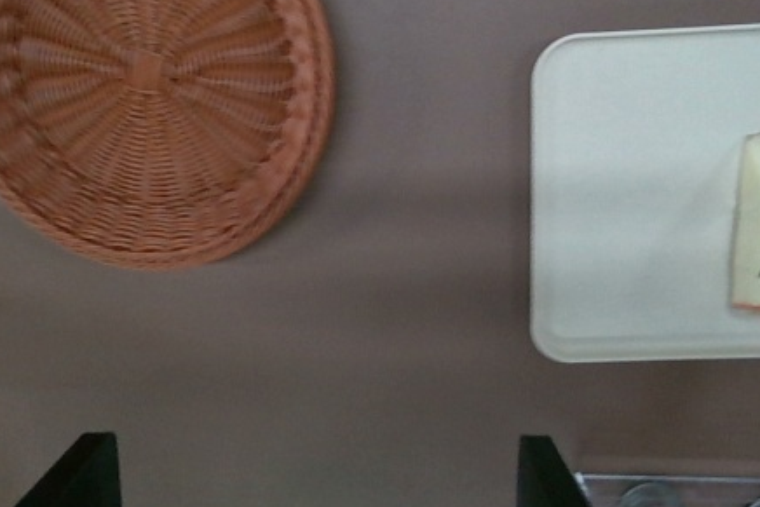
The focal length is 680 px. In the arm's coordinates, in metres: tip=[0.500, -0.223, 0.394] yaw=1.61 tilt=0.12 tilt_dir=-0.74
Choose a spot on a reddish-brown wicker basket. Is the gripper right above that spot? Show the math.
Reddish-brown wicker basket: at (136, 58)
Spot straight below the gripper: (397, 171)
Offset right in the image ≈ -0.199 m
Offset up in the image ≈ 0.090 m
Image right, in the arm's axes = (cos(yaw), sin(yaw)) = (cos(1.61), sin(1.61)) = (-0.039, 0.999)
Image up, in the arm's axes = (-sin(yaw), cos(yaw)) = (-0.999, -0.039)
Move = offset right × image right + offset up × image up = -0.199 × (-0.039, 0.999) + 0.090 × (-0.999, -0.039) = (-0.082, -0.202) m
New position = tip + move = (0.500, -0.223) + (-0.082, -0.202) = (0.418, -0.425) m
Length of the move = √((-0.082)² + (-0.202)²) = 0.218 m
Lined up (within 0.02 m)? 0.218 ≥ 0.02, so no
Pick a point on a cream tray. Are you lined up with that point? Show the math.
Cream tray: at (631, 199)
Spot straight below the gripper: (397, 171)
Offset right in the image ≈ 0.185 m
Offset up in the image ≈ -0.022 m
Image right, in the arm's axes = (cos(yaw), sin(yaw)) = (cos(1.61), sin(1.61)) = (-0.039, 0.999)
Image up, in the arm's axes = (-sin(yaw), cos(yaw)) = (-0.999, -0.039)
Move = offset right × image right + offset up × image up = 0.185 × (-0.039, 0.999) + (-0.022) × (-0.999, -0.039) = (0.015, 0.186) m
New position = tip + move = (0.500, -0.223) + (0.015, 0.186) = (0.515, -0.037) m
Length of the move = √(0.015² + 0.186²) = 0.187 m
Lined up (within 0.02 m)? 0.187 ≥ 0.02, so no
